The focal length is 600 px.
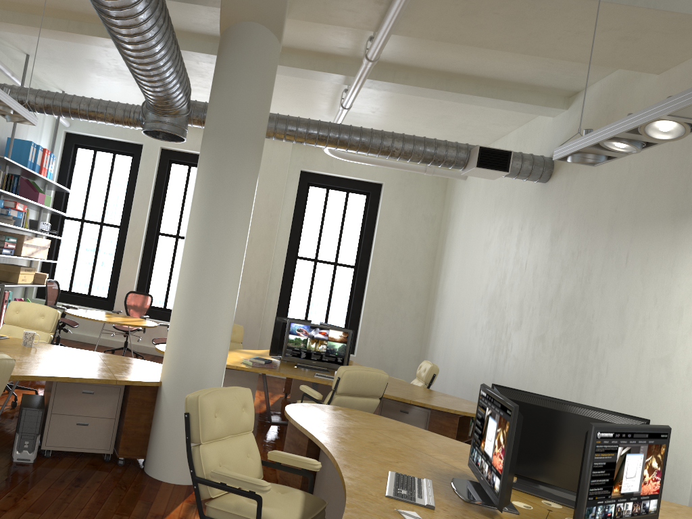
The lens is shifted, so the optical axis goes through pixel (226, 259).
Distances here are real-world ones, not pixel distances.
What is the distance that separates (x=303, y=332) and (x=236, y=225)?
2912 mm

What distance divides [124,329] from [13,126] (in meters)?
3.72

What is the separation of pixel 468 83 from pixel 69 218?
25.4 feet

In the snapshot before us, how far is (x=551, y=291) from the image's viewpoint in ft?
21.9

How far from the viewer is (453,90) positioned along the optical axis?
23.3ft

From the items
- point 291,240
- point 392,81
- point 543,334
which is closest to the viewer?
point 543,334

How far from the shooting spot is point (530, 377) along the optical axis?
22.4 feet

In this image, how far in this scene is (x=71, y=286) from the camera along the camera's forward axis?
11803mm

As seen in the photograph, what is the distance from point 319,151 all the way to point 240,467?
8781 millimetres

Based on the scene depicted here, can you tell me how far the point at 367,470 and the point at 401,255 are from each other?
332 inches

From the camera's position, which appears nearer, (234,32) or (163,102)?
(234,32)

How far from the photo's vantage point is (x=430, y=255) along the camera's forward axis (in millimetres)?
11231

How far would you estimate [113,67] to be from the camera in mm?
8862

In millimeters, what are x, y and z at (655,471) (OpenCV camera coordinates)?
(2159, 1065, 3011)

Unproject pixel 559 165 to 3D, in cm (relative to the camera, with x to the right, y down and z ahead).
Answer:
(390, -110, 702)

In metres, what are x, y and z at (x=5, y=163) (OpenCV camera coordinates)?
(-3.18, -1.39, 8.64)

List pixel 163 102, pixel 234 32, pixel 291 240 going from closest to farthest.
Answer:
pixel 234 32 → pixel 163 102 → pixel 291 240

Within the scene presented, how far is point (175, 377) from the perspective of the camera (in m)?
4.74

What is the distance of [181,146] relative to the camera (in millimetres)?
11509

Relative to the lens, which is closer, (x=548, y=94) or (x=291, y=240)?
(x=548, y=94)

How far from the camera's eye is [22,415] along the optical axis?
458cm

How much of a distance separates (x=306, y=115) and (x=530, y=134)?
324cm
